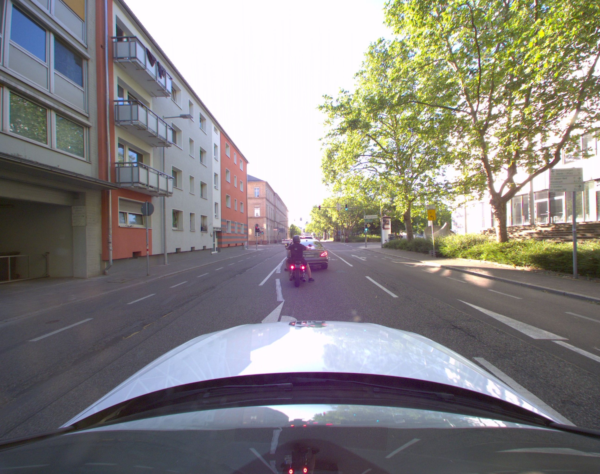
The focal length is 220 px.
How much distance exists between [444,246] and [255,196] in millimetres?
40937

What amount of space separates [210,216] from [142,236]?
8.31m

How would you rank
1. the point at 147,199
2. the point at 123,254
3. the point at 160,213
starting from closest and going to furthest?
1. the point at 123,254
2. the point at 147,199
3. the point at 160,213

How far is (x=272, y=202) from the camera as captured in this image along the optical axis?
57.5 meters

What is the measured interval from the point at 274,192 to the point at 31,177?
53.3 meters

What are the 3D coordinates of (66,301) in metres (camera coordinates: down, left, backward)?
(1.76, 6.47, -6.10)

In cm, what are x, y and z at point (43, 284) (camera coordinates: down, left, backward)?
(163, 879, -756)

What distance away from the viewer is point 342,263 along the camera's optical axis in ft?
41.5

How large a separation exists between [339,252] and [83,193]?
1827cm

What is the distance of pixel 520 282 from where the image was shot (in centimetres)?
717

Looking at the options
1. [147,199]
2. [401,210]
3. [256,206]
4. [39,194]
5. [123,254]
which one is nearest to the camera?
[39,194]

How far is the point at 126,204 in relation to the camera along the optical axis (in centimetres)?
1106

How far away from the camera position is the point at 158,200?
511 inches

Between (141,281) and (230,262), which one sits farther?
(230,262)

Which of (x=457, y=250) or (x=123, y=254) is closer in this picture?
(x=123, y=254)

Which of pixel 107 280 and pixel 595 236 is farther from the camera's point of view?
pixel 595 236

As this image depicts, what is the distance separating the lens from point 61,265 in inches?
358

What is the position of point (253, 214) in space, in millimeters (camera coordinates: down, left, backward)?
(-4465, 10924, -48745)

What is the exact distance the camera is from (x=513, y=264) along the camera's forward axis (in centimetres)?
961

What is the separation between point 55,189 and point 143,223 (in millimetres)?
4093

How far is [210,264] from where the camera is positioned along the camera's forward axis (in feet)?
46.0

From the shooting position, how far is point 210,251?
20.1 metres

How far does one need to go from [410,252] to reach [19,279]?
2199 cm
